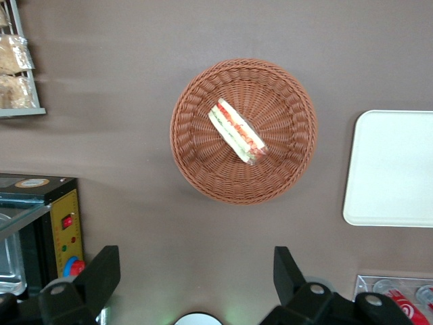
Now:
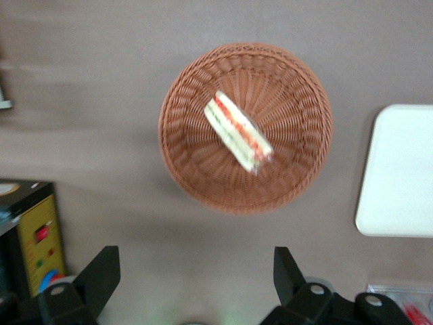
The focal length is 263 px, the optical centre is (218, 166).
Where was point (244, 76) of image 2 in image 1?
[242, 86]
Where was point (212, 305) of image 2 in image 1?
[215, 294]
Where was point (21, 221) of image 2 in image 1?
[52, 208]
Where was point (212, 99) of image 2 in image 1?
[215, 105]
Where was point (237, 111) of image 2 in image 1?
[236, 114]
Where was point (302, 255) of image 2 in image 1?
[296, 246]
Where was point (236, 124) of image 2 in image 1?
[235, 125]
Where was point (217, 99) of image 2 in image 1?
[219, 104]
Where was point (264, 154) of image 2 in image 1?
[259, 148]
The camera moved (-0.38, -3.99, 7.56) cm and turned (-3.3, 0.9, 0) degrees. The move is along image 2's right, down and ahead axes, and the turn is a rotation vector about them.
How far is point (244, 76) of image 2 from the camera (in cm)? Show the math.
Match in image 1: (242, 86)
Lens distortion: small
With the camera's turn undone = (242, 86) rotated by (3.3, -0.9, 0) degrees = (238, 69)
Shift in y = 69 - 76 = -7 px, too small to triangulate
Depth ≈ 45.5 cm
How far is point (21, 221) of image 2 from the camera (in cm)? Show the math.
Match in image 1: (52, 208)
Lens distortion: small
With the camera's turn undone = (52, 208) rotated by (3.3, -0.9, 0) degrees = (47, 193)
Shift in y = 193 - 221 = -28 px
Pixels from centre = 193 - 166 = 27 px
Depth = (focal length × move down - pixels from centre × move ahead) / shift = (263 × (-3.99) - 27 × 7.56) / (-28) = (-1049.37 - 204.12) / (-28) = -1253.49 / (-28) = 44.8 cm
